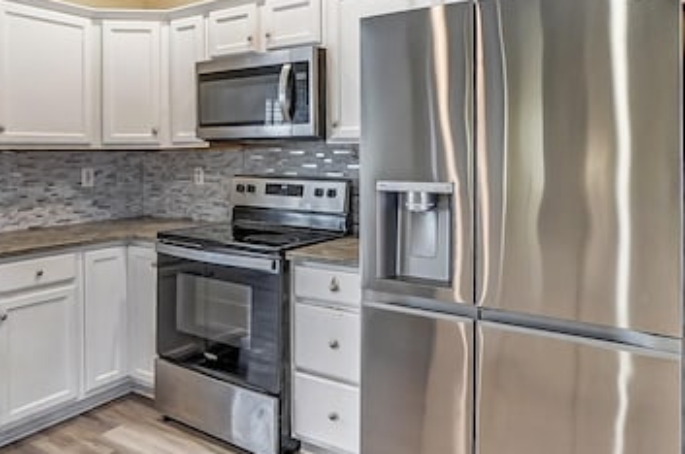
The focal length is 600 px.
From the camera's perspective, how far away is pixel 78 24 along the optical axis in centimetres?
313

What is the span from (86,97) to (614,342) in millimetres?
2822

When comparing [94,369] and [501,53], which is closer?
[501,53]

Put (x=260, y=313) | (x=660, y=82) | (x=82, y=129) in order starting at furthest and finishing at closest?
(x=82, y=129), (x=260, y=313), (x=660, y=82)

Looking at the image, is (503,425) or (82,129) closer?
(503,425)

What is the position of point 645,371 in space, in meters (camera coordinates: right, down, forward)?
(0.78, 0.37, 1.72)

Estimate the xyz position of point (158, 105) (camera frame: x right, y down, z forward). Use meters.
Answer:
(-1.11, -0.73, 3.44)

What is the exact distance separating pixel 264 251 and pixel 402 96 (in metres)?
1.01

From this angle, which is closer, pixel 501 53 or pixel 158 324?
pixel 501 53

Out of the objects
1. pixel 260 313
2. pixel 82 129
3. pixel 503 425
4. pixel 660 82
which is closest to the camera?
pixel 660 82

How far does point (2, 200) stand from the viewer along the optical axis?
3.18 meters

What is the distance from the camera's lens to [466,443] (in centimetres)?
199

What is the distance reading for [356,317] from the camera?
8.19 feet

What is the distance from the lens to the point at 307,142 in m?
3.18

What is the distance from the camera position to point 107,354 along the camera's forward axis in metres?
3.17

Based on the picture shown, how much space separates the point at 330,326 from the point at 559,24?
1459mm

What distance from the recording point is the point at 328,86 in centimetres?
286

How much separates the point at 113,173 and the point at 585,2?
308 cm

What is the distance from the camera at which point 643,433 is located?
68.5 inches

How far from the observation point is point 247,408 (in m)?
2.76

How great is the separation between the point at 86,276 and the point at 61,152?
3.12 ft

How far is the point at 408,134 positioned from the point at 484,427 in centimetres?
93

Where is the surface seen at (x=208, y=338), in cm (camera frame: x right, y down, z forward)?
(-67, 54, 296)
